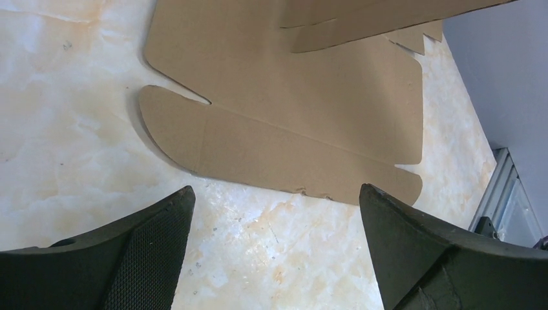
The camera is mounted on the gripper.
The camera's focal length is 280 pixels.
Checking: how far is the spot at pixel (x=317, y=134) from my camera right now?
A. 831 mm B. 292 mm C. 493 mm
B
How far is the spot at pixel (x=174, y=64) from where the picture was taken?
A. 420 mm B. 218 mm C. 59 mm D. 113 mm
B
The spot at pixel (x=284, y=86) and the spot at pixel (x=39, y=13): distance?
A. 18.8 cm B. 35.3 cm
A
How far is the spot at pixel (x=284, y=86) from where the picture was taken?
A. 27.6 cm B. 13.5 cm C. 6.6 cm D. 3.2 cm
A
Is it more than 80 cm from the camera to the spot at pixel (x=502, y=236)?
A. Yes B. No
B
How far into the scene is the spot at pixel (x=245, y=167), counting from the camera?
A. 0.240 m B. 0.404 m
A
